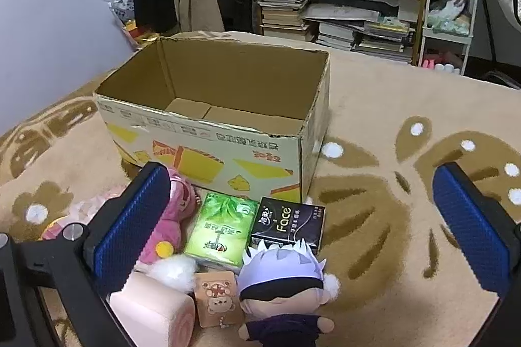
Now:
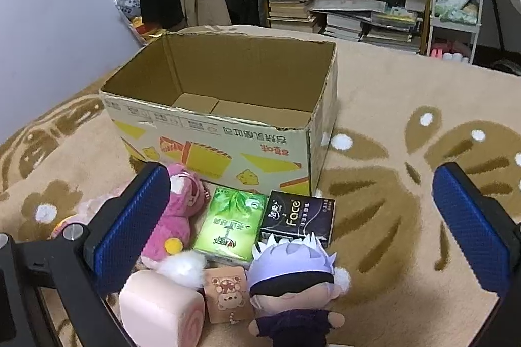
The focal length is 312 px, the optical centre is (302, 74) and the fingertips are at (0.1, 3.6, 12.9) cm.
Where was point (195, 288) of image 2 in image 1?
[185, 292]
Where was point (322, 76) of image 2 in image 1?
[314, 84]
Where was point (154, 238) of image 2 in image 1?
[149, 241]
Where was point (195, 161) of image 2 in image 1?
[187, 166]
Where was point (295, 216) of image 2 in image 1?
[285, 223]
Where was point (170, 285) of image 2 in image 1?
[161, 288]
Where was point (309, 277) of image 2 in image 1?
[299, 282]
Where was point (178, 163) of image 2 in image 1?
[170, 168]
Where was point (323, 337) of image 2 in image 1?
[313, 342]
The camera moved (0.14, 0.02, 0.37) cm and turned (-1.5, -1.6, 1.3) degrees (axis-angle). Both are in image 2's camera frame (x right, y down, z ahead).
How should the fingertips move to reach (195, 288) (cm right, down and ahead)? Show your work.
Match in image 1: (185, 292)
Lens distortion: too large to triangulate
Estimated depth ≈ 19.5 cm
Right of the camera ≈ -8.6 cm
Down from the camera ≈ 17.1 cm
From the fingertips = (right, down, depth) - fingertips = (-8.6, 17.1, 19.5) - (0.1, 3.6, 12.9) = (-8.7, 13.5, 6.6) cm
Is that point where the fingertips would close? no
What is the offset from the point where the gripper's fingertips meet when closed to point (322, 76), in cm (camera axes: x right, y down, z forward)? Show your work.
Match in image 1: (314, 84)
Lens distortion: small
Corrected for the turn = (314, 84) rotated by (1.5, 1.6, -1.3) degrees = (323, 75)
Parallax in x = 323 - 322 = 1 px, too small to triangulate
Estimated depth ≈ 37.3 cm
Right of the camera = (x - centre x) · depth / focal length = (322 - 302) · 37.3 / 312 = 2.4 cm
Down from the camera = (y - centre y) · depth / focal length = (76 - 74) · 37.3 / 312 = 0.2 cm
From the fingertips = (right, down, depth) - fingertips = (2.4, 0.2, 37.3) - (0.1, 3.6, 12.9) = (2.3, -3.4, 24.4) cm
Is that point where the fingertips would close? no
